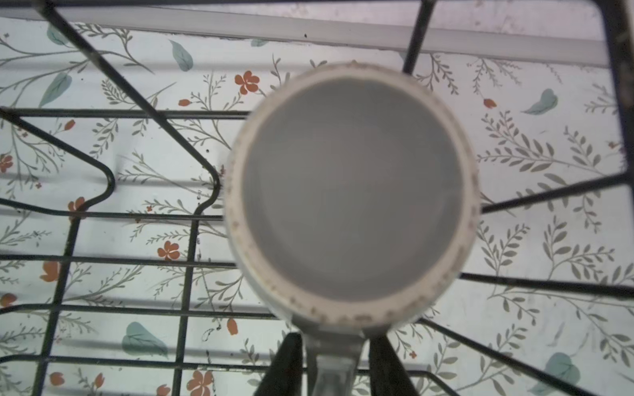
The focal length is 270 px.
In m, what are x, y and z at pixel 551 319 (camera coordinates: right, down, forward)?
(0.147, 0.071, 0.158)

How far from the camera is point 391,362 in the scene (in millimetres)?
76

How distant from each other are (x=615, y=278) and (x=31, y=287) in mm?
385

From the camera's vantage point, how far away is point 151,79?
0.217 m

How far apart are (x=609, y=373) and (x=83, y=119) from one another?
0.391 meters

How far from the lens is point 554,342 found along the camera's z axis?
15.6cm

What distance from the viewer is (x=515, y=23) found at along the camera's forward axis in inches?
8.06

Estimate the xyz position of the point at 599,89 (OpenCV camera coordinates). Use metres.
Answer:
(0.205, -0.073, 0.180)

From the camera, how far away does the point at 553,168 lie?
0.174 meters

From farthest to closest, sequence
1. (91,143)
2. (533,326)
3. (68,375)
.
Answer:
1. (91,143)
2. (68,375)
3. (533,326)

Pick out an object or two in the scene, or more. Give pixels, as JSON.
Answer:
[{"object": "grey mug", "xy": [350, 195]}]

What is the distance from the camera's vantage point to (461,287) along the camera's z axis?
0.168 meters

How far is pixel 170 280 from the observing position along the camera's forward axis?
0.615ft

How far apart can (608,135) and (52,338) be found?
0.390 m

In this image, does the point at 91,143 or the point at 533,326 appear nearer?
the point at 533,326

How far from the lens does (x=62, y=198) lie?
0.206 meters

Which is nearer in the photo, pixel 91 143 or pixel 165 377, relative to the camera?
pixel 165 377

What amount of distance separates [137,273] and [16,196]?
0.356ft
